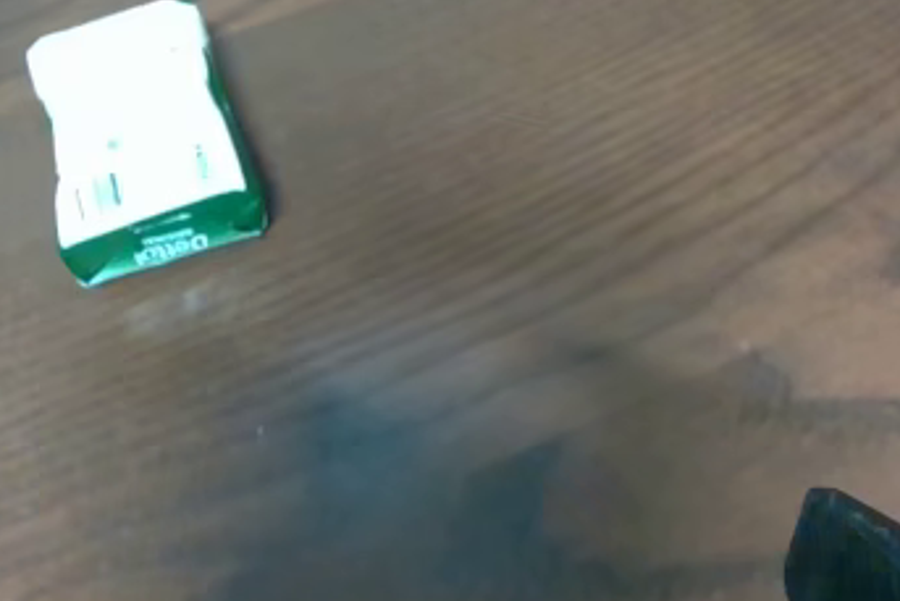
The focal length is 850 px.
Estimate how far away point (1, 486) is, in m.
0.22
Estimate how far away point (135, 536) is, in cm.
20.7
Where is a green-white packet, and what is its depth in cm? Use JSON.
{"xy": [156, 192], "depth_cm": 23.4}
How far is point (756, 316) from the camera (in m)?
0.22
